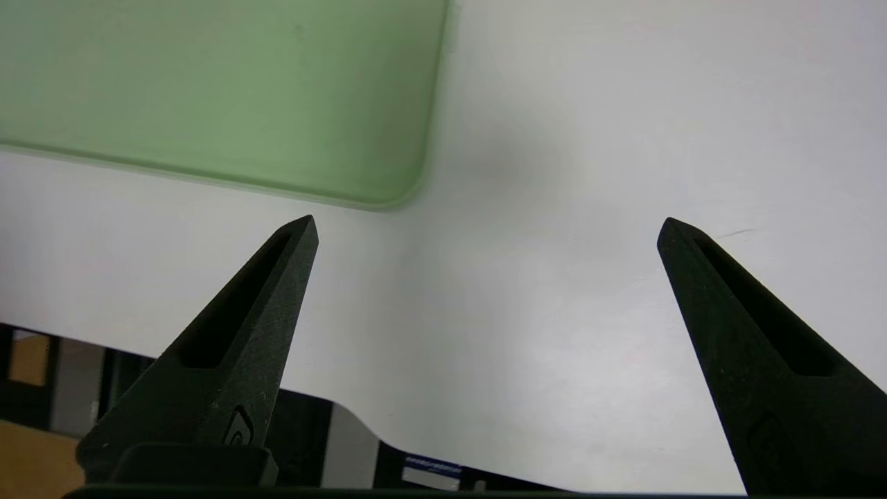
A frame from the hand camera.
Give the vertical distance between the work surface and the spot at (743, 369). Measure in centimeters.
Its height is 21.5 cm.
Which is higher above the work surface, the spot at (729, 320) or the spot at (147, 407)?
It's the spot at (147, 407).
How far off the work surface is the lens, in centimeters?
It's 30.3 cm up.
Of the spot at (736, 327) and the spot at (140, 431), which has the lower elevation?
The spot at (736, 327) is lower.
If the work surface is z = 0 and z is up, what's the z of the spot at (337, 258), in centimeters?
It's 0.0 cm up.
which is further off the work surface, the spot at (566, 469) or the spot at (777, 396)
The spot at (777, 396) is higher.
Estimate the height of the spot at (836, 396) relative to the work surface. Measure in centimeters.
It's 22.8 cm up.
